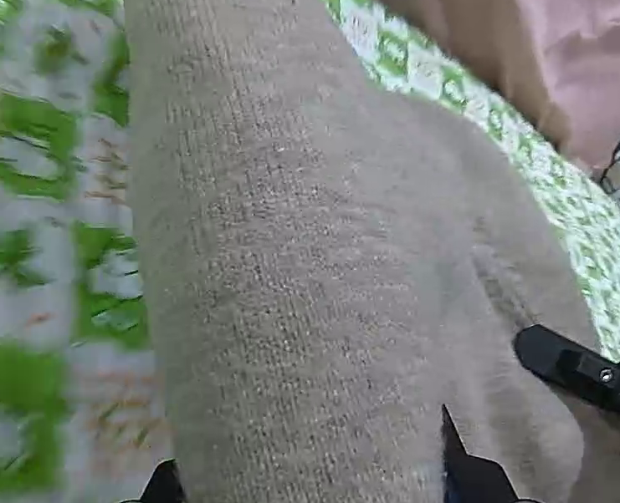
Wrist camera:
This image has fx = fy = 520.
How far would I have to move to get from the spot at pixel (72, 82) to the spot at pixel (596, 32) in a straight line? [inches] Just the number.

23.8

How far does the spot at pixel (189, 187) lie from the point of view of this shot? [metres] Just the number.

0.100

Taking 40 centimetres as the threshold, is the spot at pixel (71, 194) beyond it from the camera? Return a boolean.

False

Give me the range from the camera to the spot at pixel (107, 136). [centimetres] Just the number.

18.1

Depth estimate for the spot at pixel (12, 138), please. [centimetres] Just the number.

15.3

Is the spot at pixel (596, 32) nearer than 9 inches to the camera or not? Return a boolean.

False

